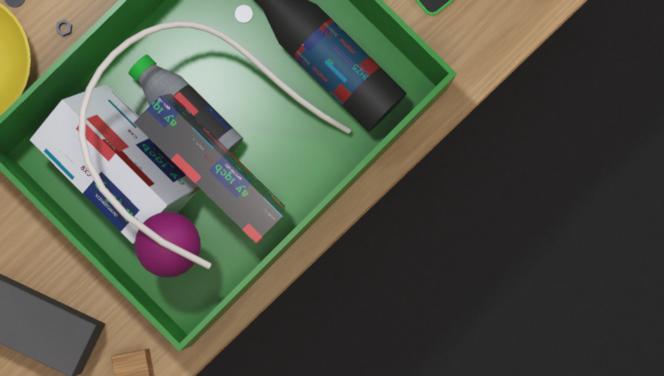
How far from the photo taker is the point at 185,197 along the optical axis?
4.648ft

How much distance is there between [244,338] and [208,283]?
2.087ft

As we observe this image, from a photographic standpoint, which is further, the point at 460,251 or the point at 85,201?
the point at 460,251

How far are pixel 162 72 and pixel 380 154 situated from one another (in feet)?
0.829

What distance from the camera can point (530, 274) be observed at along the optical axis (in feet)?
6.880

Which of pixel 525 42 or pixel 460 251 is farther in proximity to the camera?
pixel 460 251

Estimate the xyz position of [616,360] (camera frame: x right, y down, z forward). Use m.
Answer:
(0.446, 0.271, 2.088)

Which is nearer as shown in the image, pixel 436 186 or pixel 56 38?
pixel 56 38

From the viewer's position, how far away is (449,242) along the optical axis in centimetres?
210.1

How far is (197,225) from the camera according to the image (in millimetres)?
1471

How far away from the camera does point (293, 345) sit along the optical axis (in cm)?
208.8

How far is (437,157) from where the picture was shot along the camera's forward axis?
211.0 centimetres

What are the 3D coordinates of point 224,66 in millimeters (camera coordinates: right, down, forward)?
(-120, -136, 1484)

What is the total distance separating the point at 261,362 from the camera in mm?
2086

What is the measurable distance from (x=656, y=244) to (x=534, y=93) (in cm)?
30.5

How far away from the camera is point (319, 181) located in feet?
4.838

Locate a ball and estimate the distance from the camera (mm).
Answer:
(162, 255), 1323 mm

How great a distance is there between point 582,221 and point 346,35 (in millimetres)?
794
